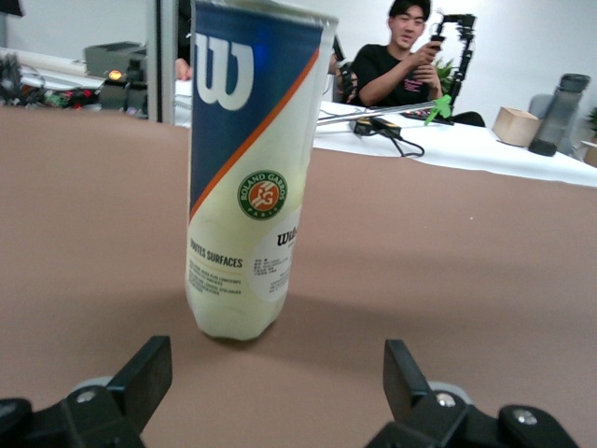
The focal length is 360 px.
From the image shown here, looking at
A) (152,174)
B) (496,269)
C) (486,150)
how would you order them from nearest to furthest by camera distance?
(496,269) < (152,174) < (486,150)

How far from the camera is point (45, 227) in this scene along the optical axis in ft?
1.098

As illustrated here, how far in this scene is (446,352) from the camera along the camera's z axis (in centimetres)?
28.0

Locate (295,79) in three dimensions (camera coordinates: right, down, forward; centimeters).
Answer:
(-0.3, -7.2, 17.5)

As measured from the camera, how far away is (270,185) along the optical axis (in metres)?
0.198

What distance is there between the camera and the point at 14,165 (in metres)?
0.433

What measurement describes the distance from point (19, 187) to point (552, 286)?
1.962 feet

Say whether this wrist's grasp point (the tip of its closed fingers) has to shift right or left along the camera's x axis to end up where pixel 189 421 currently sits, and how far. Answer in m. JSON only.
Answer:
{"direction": "left", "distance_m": 0.052}

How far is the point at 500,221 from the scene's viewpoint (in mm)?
547

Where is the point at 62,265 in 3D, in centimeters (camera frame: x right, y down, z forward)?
(-19.5, 3.1, 29.4)

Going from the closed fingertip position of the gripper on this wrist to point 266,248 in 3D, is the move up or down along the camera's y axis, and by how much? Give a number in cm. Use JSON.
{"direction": "up", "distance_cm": 5.0}

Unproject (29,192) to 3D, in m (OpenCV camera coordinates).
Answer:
(-0.292, -0.038, 0.384)

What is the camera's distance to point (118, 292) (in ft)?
0.911

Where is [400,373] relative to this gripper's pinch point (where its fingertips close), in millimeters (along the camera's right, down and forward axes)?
(45, -11, -37)

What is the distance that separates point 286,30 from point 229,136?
57 millimetres

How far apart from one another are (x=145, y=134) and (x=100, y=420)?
59.0 cm

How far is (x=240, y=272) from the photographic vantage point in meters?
0.221

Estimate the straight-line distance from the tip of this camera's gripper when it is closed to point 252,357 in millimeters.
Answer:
88

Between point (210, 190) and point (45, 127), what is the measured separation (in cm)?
52.6

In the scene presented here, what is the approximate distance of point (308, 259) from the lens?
14.32 inches

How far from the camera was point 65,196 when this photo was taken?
0.391 metres

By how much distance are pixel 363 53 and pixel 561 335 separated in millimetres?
1786

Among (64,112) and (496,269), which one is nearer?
(496,269)

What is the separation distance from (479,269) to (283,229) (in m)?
0.287

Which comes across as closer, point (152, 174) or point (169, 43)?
point (152, 174)

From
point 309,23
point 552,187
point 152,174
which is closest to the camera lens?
point 309,23

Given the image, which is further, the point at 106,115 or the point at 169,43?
the point at 106,115
